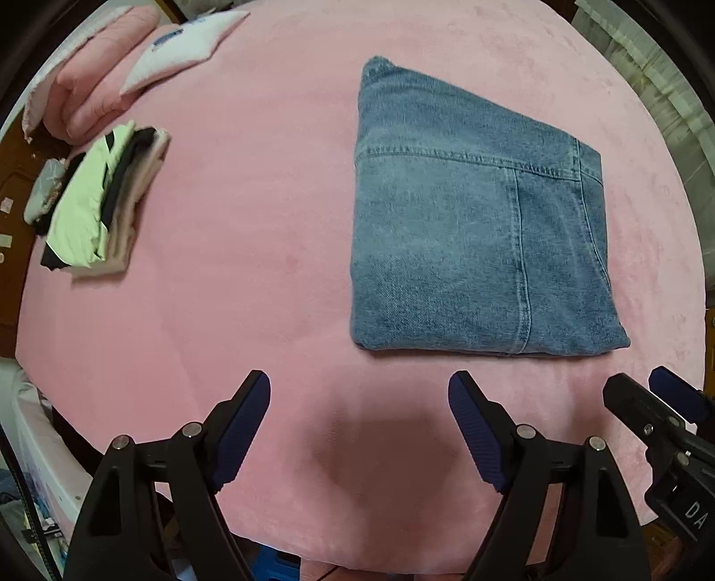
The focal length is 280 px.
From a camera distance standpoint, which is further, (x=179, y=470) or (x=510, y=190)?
(x=510, y=190)

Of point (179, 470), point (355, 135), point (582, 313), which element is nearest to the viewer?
point (179, 470)

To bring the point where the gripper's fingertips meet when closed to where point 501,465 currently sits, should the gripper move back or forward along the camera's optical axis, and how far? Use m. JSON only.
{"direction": "back", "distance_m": 0.068}

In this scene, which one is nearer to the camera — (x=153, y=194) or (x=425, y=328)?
(x=425, y=328)

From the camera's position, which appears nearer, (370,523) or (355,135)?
(370,523)

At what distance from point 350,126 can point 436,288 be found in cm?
21.9

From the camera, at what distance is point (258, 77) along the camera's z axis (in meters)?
0.357

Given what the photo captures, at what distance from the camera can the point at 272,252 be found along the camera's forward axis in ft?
0.876

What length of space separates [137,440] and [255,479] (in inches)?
8.28

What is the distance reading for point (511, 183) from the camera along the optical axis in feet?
0.751

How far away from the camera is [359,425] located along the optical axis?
0.222 metres

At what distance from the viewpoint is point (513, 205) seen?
22.6 cm

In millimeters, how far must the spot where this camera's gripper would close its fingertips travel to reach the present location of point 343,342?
107

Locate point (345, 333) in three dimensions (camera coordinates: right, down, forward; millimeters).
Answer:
(-9, 26, 238)

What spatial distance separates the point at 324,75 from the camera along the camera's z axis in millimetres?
318

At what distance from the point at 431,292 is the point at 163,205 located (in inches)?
15.41

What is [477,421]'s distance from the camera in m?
0.084

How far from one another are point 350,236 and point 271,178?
0.128 metres

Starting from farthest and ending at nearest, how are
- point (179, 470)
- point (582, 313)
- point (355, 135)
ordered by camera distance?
point (355, 135), point (582, 313), point (179, 470)

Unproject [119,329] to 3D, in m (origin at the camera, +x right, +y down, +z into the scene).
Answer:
(-0.351, 0.039, 0.300)

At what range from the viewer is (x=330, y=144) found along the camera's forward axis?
281 mm

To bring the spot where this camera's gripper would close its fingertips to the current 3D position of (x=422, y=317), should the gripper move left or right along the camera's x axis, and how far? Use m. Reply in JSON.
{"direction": "right", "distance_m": 0.055}

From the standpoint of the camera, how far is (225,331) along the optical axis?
0.263 metres

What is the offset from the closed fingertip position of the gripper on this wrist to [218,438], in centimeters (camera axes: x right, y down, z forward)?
(-4.2, 0.7, -6.1)

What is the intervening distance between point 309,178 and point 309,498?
32.9cm

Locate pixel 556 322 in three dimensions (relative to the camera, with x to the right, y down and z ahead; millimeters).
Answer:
(179, 17, 198)

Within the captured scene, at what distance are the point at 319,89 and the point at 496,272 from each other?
345 mm
